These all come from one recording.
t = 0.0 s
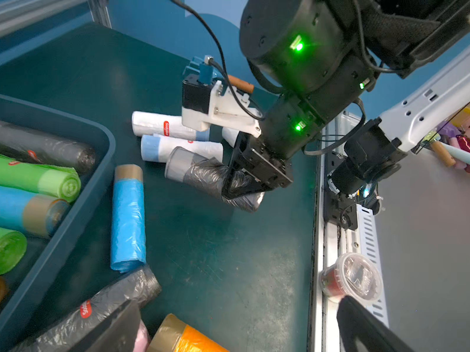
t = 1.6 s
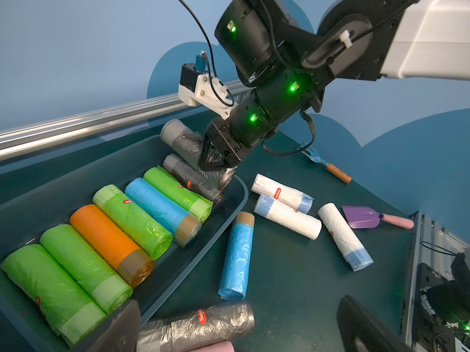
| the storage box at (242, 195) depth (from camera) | 382 mm |
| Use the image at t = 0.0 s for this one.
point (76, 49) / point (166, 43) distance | 224 mm |
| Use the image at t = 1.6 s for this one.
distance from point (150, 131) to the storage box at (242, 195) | 325 mm |
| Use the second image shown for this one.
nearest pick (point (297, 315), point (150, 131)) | Point (297, 315) |
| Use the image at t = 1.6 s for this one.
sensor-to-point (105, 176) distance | 363 mm |
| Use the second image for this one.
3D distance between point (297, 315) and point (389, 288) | 236 mm |
